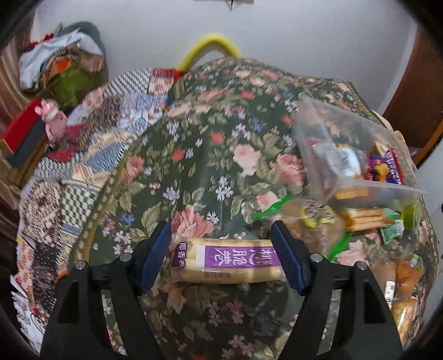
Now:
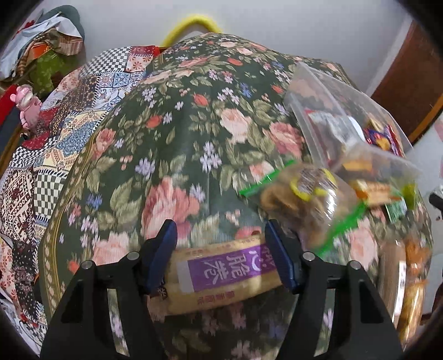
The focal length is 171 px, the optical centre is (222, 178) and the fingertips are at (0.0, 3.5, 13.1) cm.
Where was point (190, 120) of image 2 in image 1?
[208, 157]
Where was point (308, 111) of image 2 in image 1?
[312, 142]
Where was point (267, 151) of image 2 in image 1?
[272, 181]
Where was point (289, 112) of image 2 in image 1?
[296, 142]
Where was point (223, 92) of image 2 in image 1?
[237, 128]
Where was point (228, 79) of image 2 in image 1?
[241, 114]
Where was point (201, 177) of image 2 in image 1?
[216, 205]
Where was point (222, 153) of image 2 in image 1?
[234, 185]
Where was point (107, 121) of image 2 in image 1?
[136, 148]
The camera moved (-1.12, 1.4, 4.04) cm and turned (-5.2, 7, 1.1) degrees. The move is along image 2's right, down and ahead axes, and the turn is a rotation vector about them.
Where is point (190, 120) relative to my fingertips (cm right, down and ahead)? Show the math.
In image 1: (208, 157)
Lens distortion: too large to triangulate
Estimated depth: about 16.5 cm
Right of the camera: about -3.2 cm
Down from the camera: about -5.9 cm
Offset = (right, down, depth) - fingertips = (-3.2, -5.9, 16.5) - (0.0, 3.5, 13.1) = (-3.2, -9.4, 3.4) cm
Would the fingertips close on that exact spot? no
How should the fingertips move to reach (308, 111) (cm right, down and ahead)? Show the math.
In image 1: (312, 142)
Lens distortion: too large to triangulate
Estimated depth: about 17.3 cm
Right of the camera: about 10.3 cm
Down from the camera: about -8.0 cm
Offset = (right, down, depth) - fingertips = (10.3, -8.0, 17.3) - (0.0, 3.5, 13.1) = (10.3, -11.5, 4.2) cm
Would the fingertips close on that exact spot? no
